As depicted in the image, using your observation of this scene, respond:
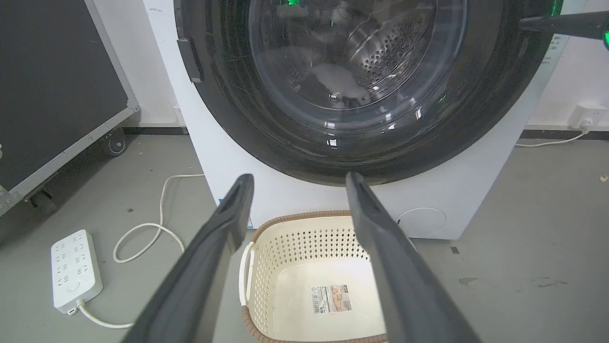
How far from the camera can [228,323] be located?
48.7cm

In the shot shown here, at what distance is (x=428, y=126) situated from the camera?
0.362 metres

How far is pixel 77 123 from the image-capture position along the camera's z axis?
0.812m

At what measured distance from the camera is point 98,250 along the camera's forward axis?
0.650 meters

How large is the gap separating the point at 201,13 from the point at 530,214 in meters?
0.949

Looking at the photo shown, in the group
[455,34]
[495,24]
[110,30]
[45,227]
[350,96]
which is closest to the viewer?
[495,24]

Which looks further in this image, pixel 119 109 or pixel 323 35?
pixel 119 109

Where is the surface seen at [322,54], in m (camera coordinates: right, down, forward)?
(0.034, -0.191, 0.391)

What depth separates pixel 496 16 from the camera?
267 mm

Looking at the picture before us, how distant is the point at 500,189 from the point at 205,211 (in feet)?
3.158

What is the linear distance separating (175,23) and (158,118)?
0.965 metres

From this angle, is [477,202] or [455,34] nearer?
[455,34]

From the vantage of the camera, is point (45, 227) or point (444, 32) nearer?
point (444, 32)

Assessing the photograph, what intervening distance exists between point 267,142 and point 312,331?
388mm

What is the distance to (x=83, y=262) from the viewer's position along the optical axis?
58.7cm

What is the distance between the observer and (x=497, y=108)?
1.043ft

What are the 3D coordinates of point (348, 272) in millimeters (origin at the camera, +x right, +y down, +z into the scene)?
(108, 252, 551)

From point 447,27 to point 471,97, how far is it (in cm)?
10.8

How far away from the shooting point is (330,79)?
1.353 ft

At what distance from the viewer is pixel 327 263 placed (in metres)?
0.571

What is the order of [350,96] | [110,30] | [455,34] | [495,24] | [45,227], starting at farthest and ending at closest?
1. [110,30]
2. [45,227]
3. [350,96]
4. [455,34]
5. [495,24]

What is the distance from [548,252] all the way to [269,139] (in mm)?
755

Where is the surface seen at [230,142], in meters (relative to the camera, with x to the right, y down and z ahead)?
(-0.144, -0.049, 0.463)
